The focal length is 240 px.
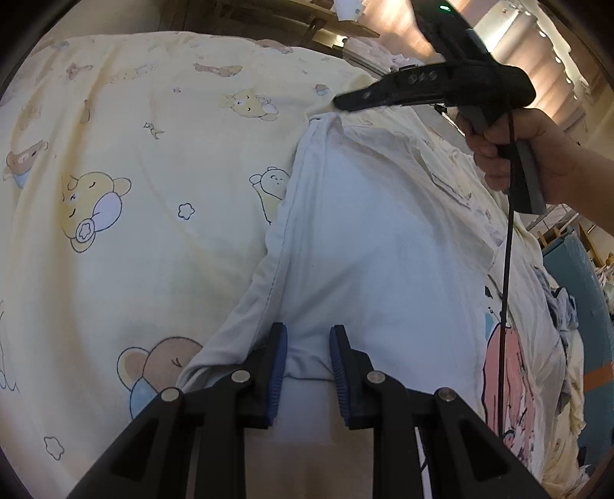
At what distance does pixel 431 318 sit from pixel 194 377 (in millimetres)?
142

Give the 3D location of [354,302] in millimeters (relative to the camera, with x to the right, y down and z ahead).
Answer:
(26, 21, 131)

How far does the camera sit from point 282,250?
0.401 ft

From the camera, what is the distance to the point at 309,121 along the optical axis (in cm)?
19.9

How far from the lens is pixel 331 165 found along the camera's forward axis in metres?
0.179

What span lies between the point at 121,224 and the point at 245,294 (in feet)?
0.224

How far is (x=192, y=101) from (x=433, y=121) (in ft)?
4.582

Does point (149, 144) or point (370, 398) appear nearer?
point (370, 398)

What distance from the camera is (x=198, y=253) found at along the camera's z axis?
9.5cm

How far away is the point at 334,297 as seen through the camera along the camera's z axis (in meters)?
0.128

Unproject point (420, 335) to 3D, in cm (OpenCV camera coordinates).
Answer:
(7.1, 4.4, 13.2)

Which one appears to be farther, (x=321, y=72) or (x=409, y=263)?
(x=321, y=72)

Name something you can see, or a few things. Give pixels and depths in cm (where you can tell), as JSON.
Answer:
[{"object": "yellow bear-print sheet", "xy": [134, 191], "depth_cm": 9.1}, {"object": "white shirt", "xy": [383, 250], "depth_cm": 15.5}, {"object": "wooden shelf", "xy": [307, 23]}]

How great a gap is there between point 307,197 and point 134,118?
0.146 meters

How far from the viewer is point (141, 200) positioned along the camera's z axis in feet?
0.298

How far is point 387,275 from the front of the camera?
146 mm

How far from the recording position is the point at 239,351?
8.8cm
